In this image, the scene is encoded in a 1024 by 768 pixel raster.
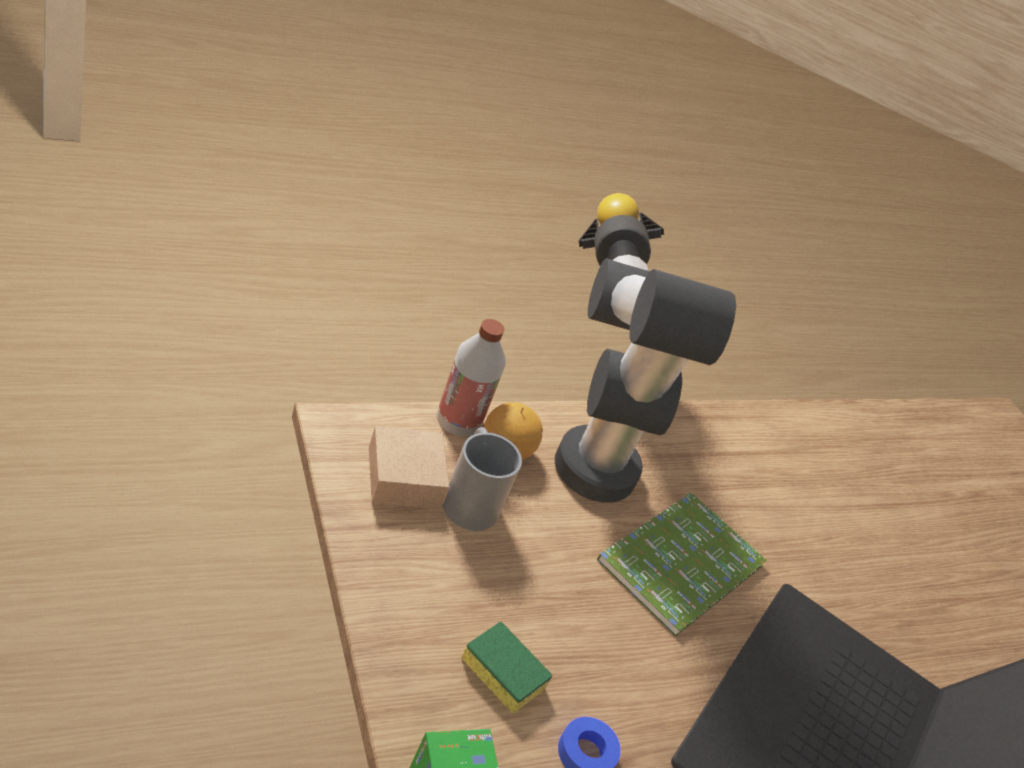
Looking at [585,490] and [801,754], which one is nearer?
[801,754]

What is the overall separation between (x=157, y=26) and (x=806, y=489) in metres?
2.45

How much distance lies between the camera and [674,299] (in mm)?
1241

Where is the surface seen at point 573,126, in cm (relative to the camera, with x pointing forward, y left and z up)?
(349.7, -19.2, 80.5)

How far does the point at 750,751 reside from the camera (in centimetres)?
123.9

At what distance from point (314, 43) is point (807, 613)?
2.58m

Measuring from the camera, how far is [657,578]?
4.545 ft

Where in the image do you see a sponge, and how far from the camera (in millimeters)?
[506,666], 1208 millimeters

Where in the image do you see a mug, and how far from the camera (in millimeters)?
(478, 489), 1323 millimeters

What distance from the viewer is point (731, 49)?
4326 mm

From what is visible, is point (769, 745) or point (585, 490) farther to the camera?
point (585, 490)

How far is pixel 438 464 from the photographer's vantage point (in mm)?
1377

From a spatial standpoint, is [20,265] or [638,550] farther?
[20,265]

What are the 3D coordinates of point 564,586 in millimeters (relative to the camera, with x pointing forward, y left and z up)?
(1349, -63, -244)

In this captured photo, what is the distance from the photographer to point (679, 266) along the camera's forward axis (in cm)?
308.5

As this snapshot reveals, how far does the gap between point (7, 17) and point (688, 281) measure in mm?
2502

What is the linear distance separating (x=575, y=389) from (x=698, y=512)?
109.8 cm

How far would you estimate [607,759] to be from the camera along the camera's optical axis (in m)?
1.17

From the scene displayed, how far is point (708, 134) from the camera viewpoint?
373.1cm
